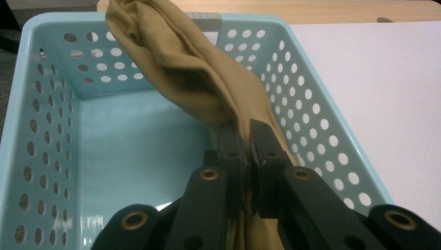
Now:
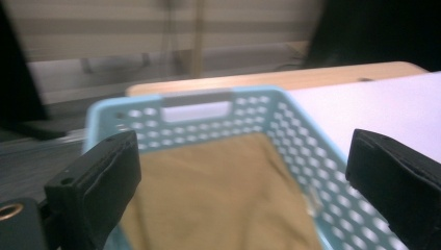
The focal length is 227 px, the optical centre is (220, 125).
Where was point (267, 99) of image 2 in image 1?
[264, 34]
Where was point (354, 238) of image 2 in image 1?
hidden
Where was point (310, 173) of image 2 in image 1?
[299, 130]
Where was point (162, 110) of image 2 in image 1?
hidden
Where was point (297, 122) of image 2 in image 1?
[295, 68]
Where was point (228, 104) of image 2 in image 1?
[217, 36]
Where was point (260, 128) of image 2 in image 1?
[252, 70]
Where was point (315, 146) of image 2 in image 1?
[310, 100]
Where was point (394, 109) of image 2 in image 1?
[407, 61]
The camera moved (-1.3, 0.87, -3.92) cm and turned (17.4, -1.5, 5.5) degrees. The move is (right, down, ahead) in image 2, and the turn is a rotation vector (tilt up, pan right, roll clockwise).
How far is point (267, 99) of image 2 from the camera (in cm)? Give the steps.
In image 1: (264, 34)
Lens distortion: small
Without the rotation = (264, 34) rotated by (-17.4, 1.5, -5.5) degrees = (262, 103)
Disparity in x = 262 - 267 = -5 px, too small to triangulate
Depth ~ 28.1 cm
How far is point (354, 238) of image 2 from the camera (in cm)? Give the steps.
In image 1: hidden, so can't triangulate
Depth ~ 19.4 cm
